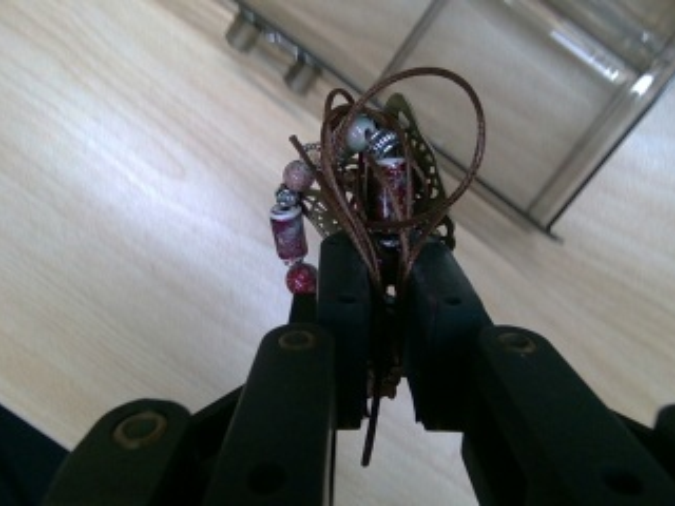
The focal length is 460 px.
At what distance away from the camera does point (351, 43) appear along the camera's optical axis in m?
0.169

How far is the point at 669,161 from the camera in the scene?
166 millimetres

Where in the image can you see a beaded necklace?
(368,176)

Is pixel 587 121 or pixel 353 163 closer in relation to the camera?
pixel 353 163

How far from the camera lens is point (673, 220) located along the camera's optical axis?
168mm

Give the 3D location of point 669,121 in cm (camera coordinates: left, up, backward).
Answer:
(-12.1, 4.8, -16.4)

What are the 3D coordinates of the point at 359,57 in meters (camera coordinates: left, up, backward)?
(-0.008, 0.072, -0.170)

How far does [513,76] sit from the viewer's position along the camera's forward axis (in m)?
0.166

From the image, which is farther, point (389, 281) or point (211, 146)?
point (211, 146)

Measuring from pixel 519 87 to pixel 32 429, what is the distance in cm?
25.7

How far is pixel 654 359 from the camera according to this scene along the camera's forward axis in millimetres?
177

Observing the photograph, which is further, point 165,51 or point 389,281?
point 165,51

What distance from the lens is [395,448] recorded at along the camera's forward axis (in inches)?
7.58

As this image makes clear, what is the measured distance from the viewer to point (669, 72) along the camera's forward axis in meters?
0.161

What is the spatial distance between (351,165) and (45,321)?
0.171 meters

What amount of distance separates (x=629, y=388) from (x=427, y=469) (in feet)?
0.287

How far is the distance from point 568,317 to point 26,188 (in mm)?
225

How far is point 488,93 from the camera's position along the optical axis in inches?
6.60
